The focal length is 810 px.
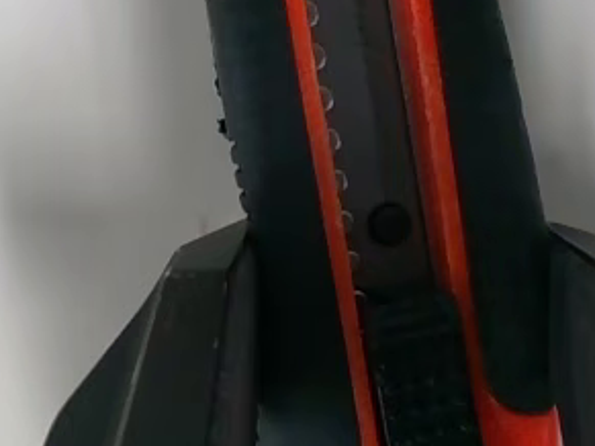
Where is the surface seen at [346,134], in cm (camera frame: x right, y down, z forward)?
(0.6, -1.0, 9.4)

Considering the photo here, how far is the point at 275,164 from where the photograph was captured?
93 mm

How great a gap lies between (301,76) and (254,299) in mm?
26

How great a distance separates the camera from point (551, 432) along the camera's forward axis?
0.096m

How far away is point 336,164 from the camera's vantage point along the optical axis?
94mm

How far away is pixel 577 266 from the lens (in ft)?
0.287

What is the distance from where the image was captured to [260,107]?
9.3 cm

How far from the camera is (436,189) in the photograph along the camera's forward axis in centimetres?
9.3

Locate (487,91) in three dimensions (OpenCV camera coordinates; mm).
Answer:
(22, -15, 94)

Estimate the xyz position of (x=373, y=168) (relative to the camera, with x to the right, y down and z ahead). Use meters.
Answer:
(0.009, -0.006, 0.094)

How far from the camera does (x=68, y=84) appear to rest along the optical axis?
0.330 ft

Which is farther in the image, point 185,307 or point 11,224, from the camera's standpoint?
point 11,224

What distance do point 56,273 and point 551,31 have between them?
0.071 meters

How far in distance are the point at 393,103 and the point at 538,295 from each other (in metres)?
0.029

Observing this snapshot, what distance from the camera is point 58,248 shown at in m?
0.105

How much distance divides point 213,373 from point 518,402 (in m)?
0.042

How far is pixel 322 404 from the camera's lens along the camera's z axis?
9.3 cm

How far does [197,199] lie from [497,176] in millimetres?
37
